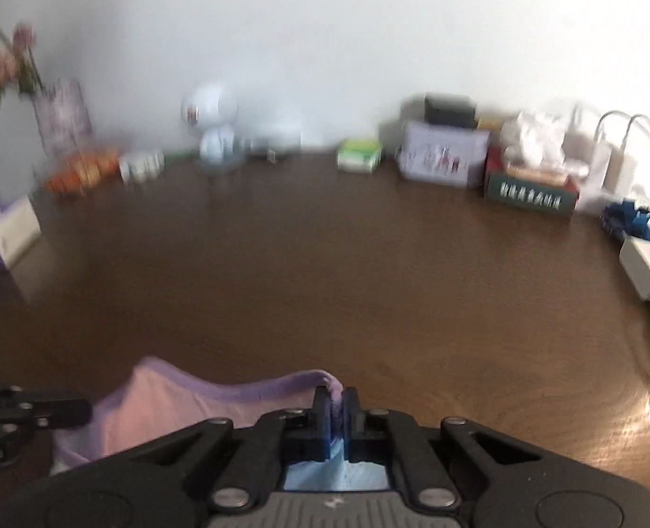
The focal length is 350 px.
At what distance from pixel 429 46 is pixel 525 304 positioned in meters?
0.35

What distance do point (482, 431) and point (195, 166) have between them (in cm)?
56.9

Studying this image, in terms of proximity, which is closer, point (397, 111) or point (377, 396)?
point (377, 396)

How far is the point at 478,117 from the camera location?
39.2cm

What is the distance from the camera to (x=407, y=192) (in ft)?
1.20

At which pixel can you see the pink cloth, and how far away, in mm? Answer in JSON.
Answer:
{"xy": [158, 413], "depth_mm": 161}

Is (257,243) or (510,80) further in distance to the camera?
(510,80)

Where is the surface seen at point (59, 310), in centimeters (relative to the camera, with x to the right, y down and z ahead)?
(-24.9, 3.3, 25.6)

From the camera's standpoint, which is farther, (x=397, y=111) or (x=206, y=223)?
(x=397, y=111)

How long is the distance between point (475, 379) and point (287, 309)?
124 mm

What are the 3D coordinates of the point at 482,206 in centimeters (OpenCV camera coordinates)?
(16.0, -6.3, 33.0)

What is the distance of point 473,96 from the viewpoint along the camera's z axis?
383mm

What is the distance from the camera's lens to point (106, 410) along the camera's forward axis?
0.530 feet

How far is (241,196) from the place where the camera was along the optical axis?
39.7 centimetres

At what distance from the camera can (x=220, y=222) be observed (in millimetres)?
348

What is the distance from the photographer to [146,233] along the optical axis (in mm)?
355

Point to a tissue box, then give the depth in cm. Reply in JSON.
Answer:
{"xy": [530, 192], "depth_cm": 31.7}

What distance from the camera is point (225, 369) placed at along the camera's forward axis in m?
0.19

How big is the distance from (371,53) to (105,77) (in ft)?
1.92
